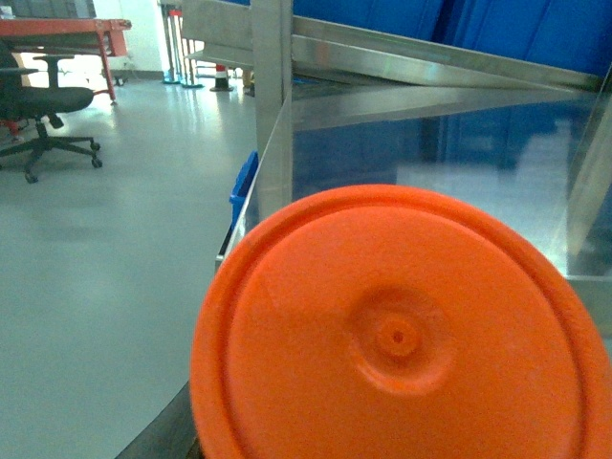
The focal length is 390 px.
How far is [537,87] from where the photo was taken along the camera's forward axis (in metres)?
0.714

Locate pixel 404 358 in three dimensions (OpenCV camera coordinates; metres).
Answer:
(0.016, 0.021, 0.067)

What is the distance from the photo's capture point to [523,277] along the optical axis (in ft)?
0.226

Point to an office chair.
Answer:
(48, 100)

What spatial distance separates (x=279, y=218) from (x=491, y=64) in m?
0.779

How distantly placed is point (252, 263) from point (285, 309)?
0.010 metres

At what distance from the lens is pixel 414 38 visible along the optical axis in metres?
0.763

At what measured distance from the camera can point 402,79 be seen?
685 millimetres

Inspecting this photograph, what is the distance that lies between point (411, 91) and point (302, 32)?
218 mm

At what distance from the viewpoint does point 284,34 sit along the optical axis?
2.083 feet

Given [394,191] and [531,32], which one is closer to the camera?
[394,191]

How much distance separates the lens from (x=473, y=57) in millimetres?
697

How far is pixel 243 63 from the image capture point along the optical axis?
70.4 cm

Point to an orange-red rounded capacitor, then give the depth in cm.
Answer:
(402, 335), 6.8 cm

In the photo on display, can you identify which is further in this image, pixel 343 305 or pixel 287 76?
pixel 287 76

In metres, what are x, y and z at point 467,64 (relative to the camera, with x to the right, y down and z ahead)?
(0.285, -0.318, 0.701)

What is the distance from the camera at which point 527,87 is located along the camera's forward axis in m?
0.702

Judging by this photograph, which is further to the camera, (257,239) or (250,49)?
(250,49)

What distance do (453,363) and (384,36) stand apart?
0.736 metres
